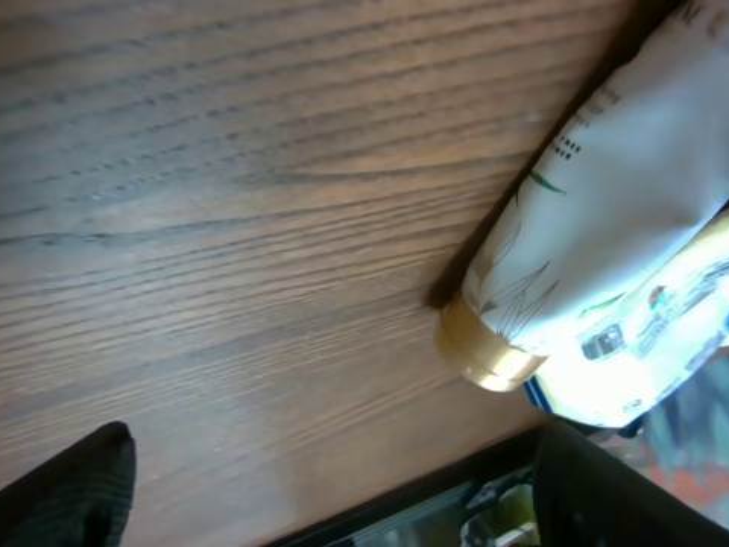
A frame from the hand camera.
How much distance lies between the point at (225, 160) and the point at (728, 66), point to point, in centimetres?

I'd say 15.6 centimetres.

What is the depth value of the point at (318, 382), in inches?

Somewhere near 9.4 inches.

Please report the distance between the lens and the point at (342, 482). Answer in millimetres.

366 millimetres.

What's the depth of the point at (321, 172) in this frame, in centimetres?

Estimated at 14.7 centimetres.

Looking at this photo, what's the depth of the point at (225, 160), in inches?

Somewhere near 5.1 inches.

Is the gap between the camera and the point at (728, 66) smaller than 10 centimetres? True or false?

false

